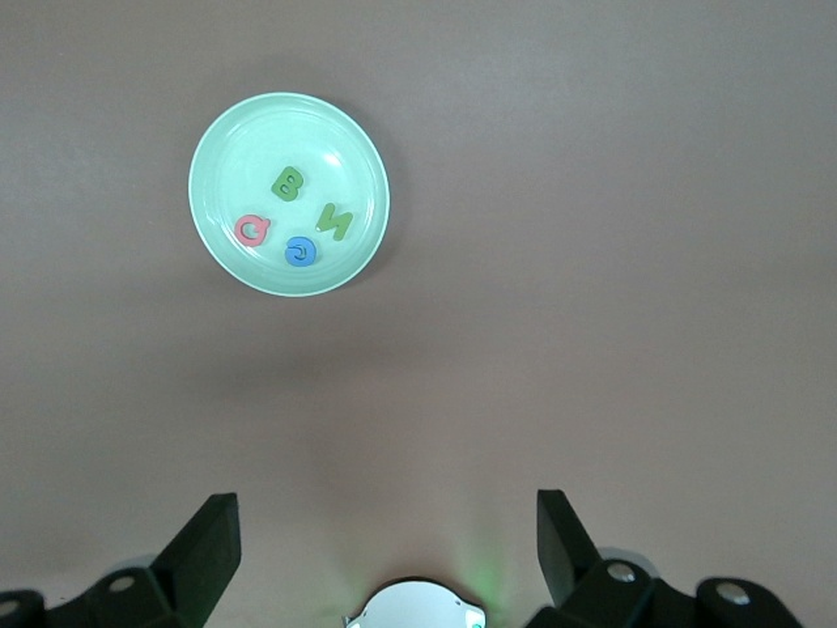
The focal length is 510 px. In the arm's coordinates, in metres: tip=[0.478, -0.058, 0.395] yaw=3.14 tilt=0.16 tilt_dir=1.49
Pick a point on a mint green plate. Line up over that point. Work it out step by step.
Mint green plate: at (216, 145)
Going straight down, the gripper lands at: (411, 270)
Error right in the picture ≈ -0.190 m
Error up in the picture ≈ 0.131 m
Picture right, in the arm's axes = (cos(yaw), sin(yaw)) = (cos(3.14), sin(3.14)) = (-1.000, 0.002)
Picture up, in the arm's axes = (-sin(yaw), cos(yaw)) = (-0.002, -1.000)
Move = error right * picture right + error up * picture up = -0.190 * (-1.000, 0.002) + 0.131 * (-0.002, -1.000) = (0.190, -0.131) m
New position = tip + move = (0.478, -0.058) + (0.190, -0.131) = (0.668, -0.189) m
Length of the move = sqrt(0.190^2 + (-0.131)^2) = 0.231 m
Lined up to begin with (within 0.02 m)? 0.231 >= 0.02, so no
